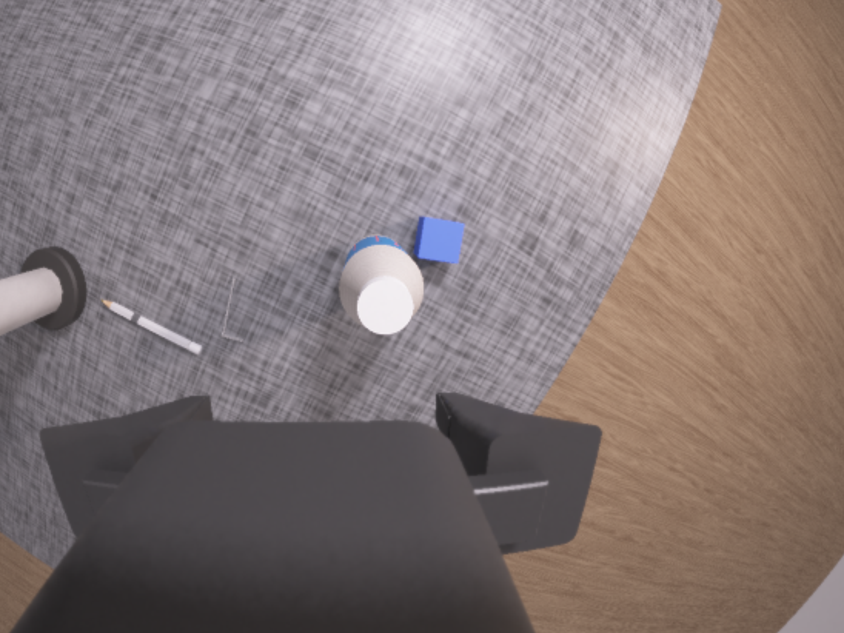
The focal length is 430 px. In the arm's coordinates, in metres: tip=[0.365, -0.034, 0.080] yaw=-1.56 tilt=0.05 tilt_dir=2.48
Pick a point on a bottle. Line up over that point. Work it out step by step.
Bottle: at (382, 293)
Spot straight below the gripper: (343, 302)
Offset right in the image ~ 0.023 m
Offset up in the image ~ 0.016 m
Image right, in the arm's axes = (cos(yaw), sin(yaw)) = (cos(-1.56), sin(-1.56)) = (0.011, -1.000)
Image up, in the arm's axes = (-sin(yaw), cos(yaw)) = (1.000, 0.011)
Move = offset right * image right + offset up * image up = 0.023 * (0.011, -1.000) + 0.016 * (1.000, 0.011) = (0.016, -0.023) m
Target = tip + move = (0.365, -0.034) + (0.016, -0.023) = (0.381, -0.057) m
Distance to move = sqrt(0.016**2 + (-0.023)**2) = 0.028 m
Lined up before moving (within 0.02 m)? 0.028 >= 0.02, so no
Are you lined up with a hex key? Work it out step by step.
Hex key: at (227, 314)
Spot straight below the gripper: (343, 302)
Offset right in the image ~ -0.116 m
Offset up in the image ~ -0.037 m
Image right, in the arm's axes = (cos(yaw), sin(yaw)) = (cos(-1.56), sin(-1.56)) = (0.011, -1.000)
Image up, in the arm's axes = (-sin(yaw), cos(yaw)) = (1.000, 0.011)
Move = offset right * image right + offset up * image up = -0.116 * (0.011, -1.000) + (-0.037) * (1.000, 0.011) = (-0.038, 0.116) m
Target = tip + move = (0.365, -0.034) + (-0.038, 0.116) = (0.327, 0.082) m
Distance to move = sqrt((-0.038)**2 + 0.116**2) = 0.122 m
Lined up (within 0.02 m)? 0.122 >= 0.02, so no
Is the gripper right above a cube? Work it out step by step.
Cube: at (438, 239)
Spot straight below the gripper: (343, 302)
Offset right in the image ~ 0.075 m
Offset up in the image ~ 0.034 m
Image right, in the arm's axes = (cos(yaw), sin(yaw)) = (cos(-1.56), sin(-1.56)) = (0.011, -1.000)
Image up, in the arm's axes = (-sin(yaw), cos(yaw)) = (1.000, 0.011)
Move = offset right * image right + offset up * image up = 0.075 * (0.011, -1.000) + 0.034 * (1.000, 0.011) = (0.035, -0.075) m
Target = tip + move = (0.365, -0.034) + (0.035, -0.075) = (0.400, -0.109) m
Distance to move = sqrt(0.035**2 + (-0.075)**2) = 0.083 m
Lined up (within 0.02 m)? 0.083 >= 0.02, so no
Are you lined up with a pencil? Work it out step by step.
Pencil: at (154, 327)
Spot straight below the gripper: (343, 302)
Offset right in the image ~ -0.195 m
Offset up in the image ~ -0.047 m
Image right, in the arm's axes = (cos(yaw), sin(yaw)) = (cos(-1.56), sin(-1.56)) = (0.011, -1.000)
Image up, in the arm's axes = (-sin(yaw), cos(yaw)) = (1.000, 0.011)
Move = offset right * image right + offset up * image up = -0.195 * (0.011, -1.000) + (-0.047) * (1.000, 0.011) = (-0.049, 0.194) m
Target = tip + move = (0.365, -0.034) + (-0.049, 0.194) = (0.316, 0.160) m
Distance to move = sqrt((-0.049)**2 + 0.194**2) = 0.200 m
Lined up (within 0.02 m)? 0.200 >= 0.02, so no
